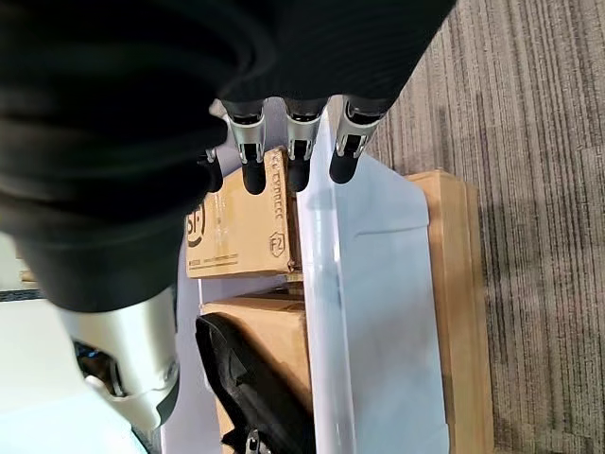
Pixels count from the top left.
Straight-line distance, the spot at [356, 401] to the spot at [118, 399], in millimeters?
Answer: I get 159 mm.
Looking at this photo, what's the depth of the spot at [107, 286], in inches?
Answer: Around 2.4 in.
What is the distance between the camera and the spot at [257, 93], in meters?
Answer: Around 0.079 m.
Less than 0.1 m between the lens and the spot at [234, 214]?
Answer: no
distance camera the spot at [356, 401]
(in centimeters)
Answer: It's 19.8 cm away.
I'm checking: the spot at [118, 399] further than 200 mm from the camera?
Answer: no
